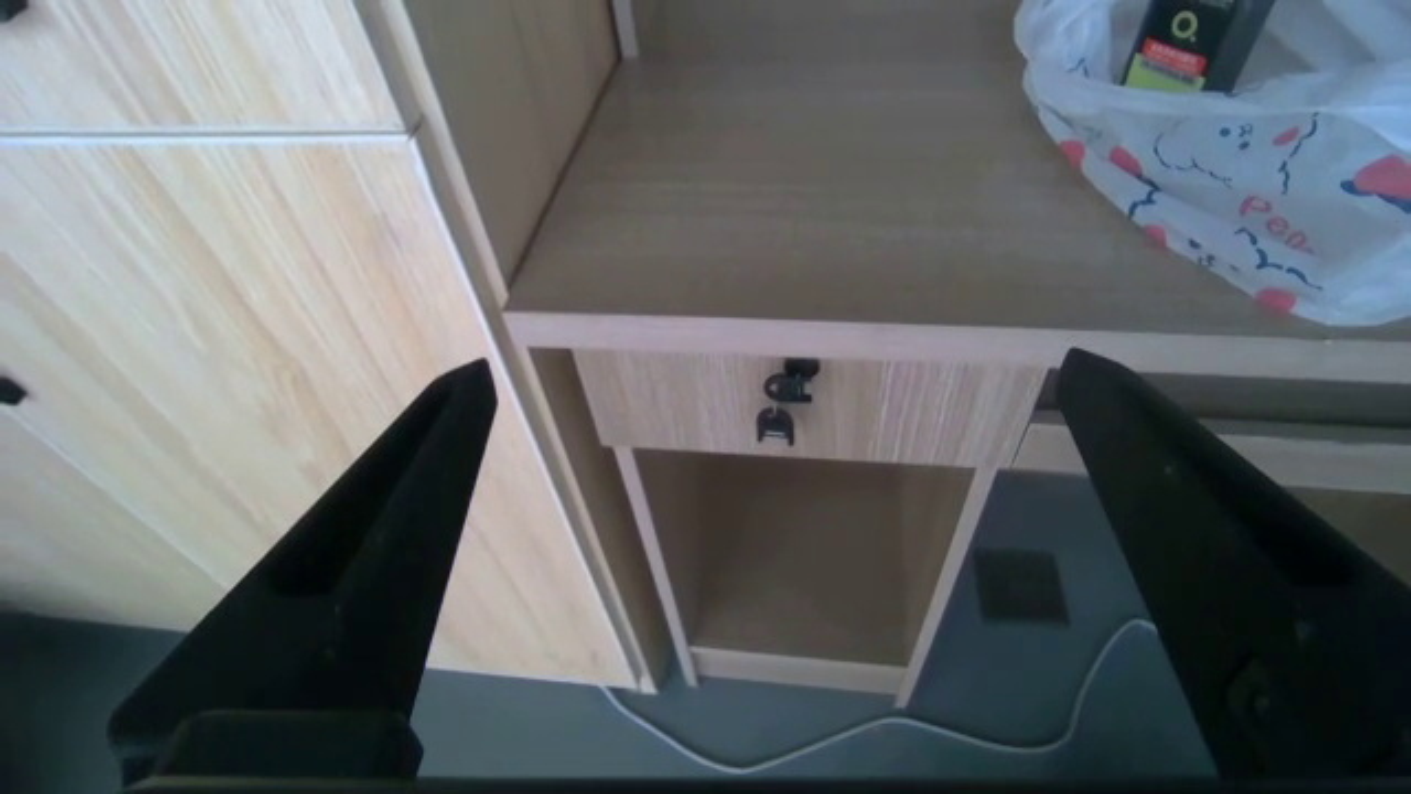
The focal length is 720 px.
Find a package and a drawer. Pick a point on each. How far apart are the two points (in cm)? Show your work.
Package: at (1257, 175), depth ≈ 34.4 cm
Drawer: at (898, 411), depth ≈ 44.1 cm
Offset across the image ≈ 18.6 cm
Depth offset = 44.1 - 34.4 = 9.7 cm
Total distance = sqrt(offset across the image^2 + depth offset^2) = sqrt(18.6^2 + 9.7^2) = 21.0 cm
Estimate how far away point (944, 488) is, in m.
0.617
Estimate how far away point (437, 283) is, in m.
0.387
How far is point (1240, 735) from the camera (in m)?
0.084
